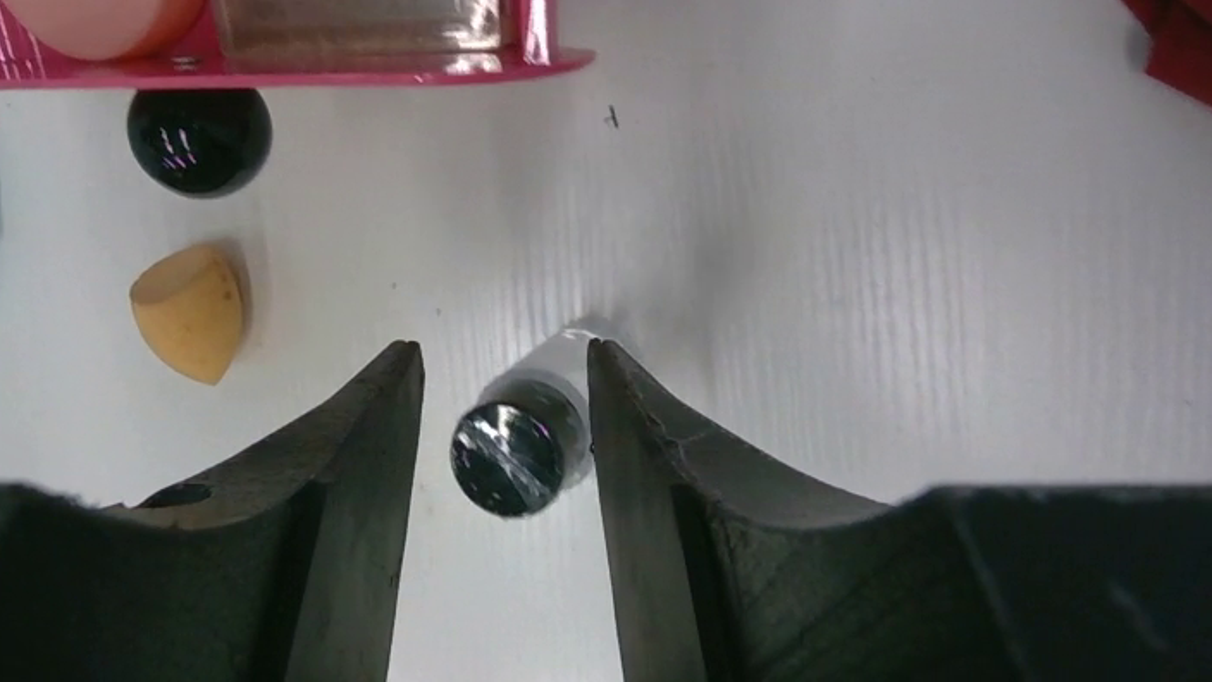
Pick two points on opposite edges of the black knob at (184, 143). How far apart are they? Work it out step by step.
True size ~ 2.9 cm
Opposite edges: (129, 143), (269, 143)
Size in pixels = 269 - 129 = 140 px
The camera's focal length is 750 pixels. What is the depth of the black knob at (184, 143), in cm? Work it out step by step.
Distance = focal length * true size / size in pixels = 750 * 2.9 / 140 = 15.5 cm
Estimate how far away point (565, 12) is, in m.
0.251
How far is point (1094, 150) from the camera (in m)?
0.205
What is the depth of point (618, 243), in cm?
25.4
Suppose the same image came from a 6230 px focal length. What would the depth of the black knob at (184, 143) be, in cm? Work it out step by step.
Distance = focal length * true size / size in pixels = 6230 * 2.9 / 140 = 129.1 cm
